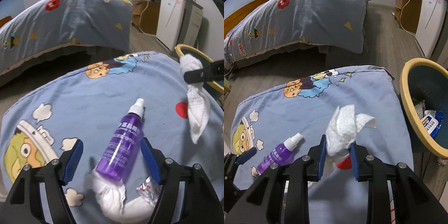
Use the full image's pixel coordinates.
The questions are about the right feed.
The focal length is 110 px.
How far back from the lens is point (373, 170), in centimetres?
~6.2 centimeters.
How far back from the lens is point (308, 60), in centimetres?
~64.6 centimeters.
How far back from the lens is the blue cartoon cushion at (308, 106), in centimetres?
~22.0 centimeters.
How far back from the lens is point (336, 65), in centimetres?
~53.9 centimeters.
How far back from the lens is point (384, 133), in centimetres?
~16.5 centimeters.
